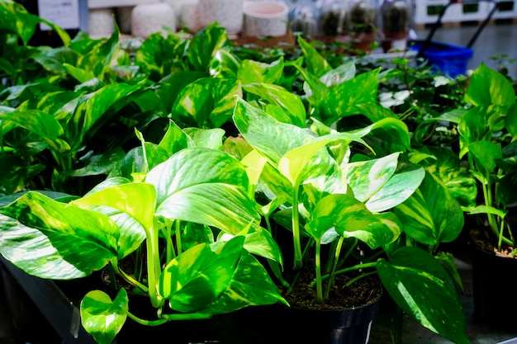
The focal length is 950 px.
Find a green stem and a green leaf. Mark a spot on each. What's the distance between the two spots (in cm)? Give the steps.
Green stem: pixel (153, 265), depth ≈ 98.9 cm
Green leaf: pixel (204, 190), depth ≈ 94.3 cm
Difference across the image ≈ 9.7 cm
Depth difference = 98.9 - 94.3 = 4.6 cm
Straight-line distance = √(difference across the image² + depth difference²) = √(9.7² + 4.6²) = 10.7 cm
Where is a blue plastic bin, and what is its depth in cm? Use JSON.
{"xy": [445, 57], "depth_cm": 363.4}
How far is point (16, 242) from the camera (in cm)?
95.8
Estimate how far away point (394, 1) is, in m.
3.88
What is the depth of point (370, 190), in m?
1.07
